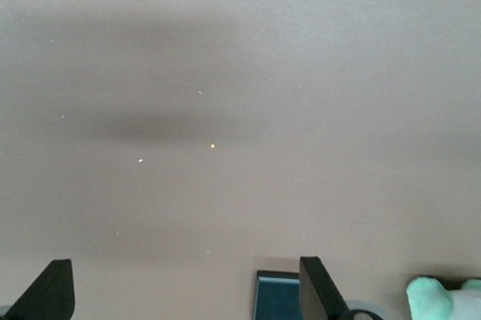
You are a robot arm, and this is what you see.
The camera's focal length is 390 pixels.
Q: Do you need to move left to be aligned with the green plush toy at (480, 307)?
1) Yes 2) No
A: 2) No
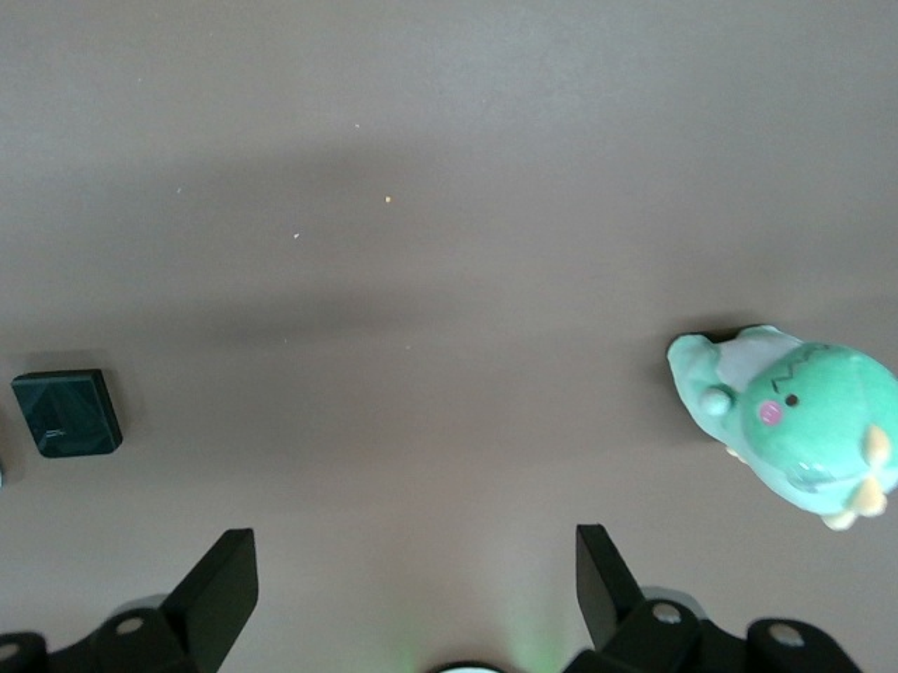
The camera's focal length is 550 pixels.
Q: Do you need to move left to be aligned with the green plush toy at (806, 412)?
1) No 2) Yes
A: 1) No
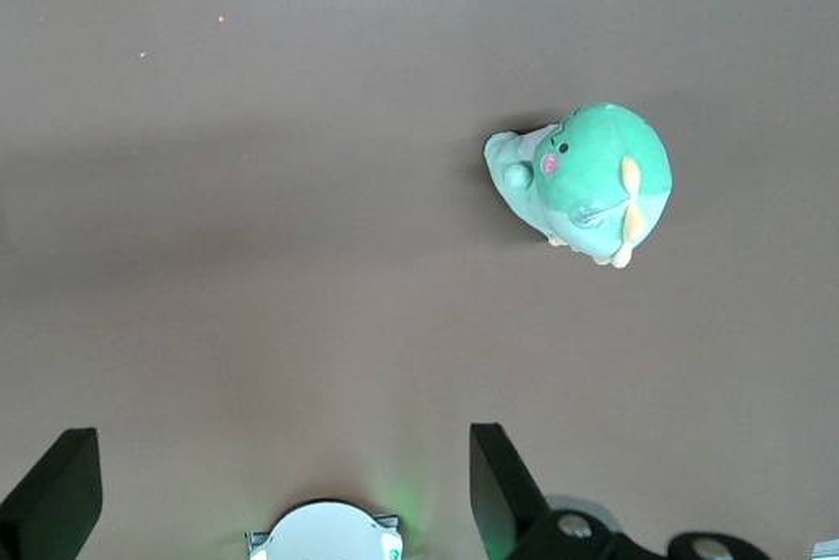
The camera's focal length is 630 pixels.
Q: Do you need to move left to be aligned with the green plush toy at (588, 180)?
1) No 2) Yes
A: 1) No
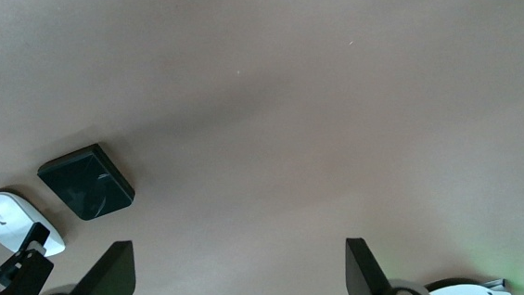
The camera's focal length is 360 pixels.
Q: Do you need to move left to be aligned with the white mouse at (5, 213)?
1) No 2) Yes
A: 2) Yes
